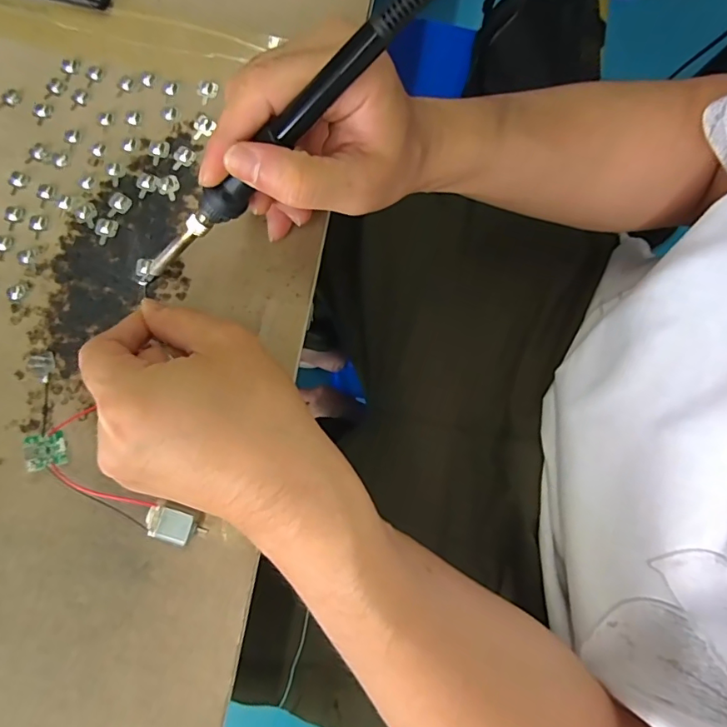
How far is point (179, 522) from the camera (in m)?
0.245
